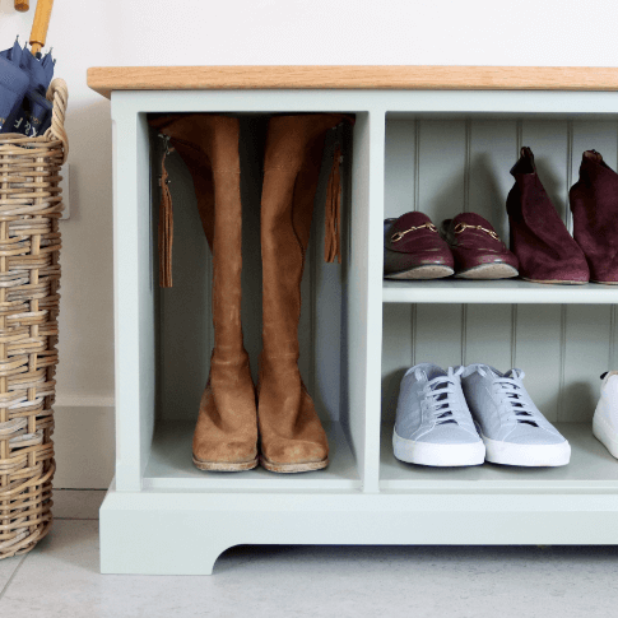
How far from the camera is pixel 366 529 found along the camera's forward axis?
1051 mm

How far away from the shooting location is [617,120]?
1.35 m

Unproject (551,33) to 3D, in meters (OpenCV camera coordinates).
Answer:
(0.40, -0.46, 1.37)

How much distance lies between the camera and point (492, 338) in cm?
142

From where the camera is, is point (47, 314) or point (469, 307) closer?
point (47, 314)

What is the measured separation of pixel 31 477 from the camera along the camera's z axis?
42.7 inches

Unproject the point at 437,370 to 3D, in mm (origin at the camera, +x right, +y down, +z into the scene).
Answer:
(209, 100, 1323)

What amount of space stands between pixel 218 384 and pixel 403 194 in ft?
1.56

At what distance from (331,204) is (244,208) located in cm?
24

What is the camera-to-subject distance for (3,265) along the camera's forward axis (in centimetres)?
100

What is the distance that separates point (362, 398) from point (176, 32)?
0.70 meters

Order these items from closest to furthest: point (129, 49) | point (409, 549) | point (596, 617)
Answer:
point (596, 617)
point (409, 549)
point (129, 49)

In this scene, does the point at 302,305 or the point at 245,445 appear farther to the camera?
the point at 302,305

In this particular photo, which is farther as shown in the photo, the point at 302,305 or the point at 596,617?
the point at 302,305

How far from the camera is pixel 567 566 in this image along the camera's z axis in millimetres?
1092

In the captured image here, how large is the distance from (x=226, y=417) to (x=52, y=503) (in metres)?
0.33

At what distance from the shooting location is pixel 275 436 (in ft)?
3.69

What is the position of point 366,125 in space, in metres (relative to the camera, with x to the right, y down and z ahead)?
(0.07, -0.24, 1.05)

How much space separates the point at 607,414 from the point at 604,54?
1.97 ft

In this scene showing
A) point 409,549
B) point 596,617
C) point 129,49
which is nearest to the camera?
point 596,617

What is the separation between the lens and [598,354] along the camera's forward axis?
4.70 feet

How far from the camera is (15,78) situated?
1.06 m

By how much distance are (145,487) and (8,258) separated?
0.34 meters
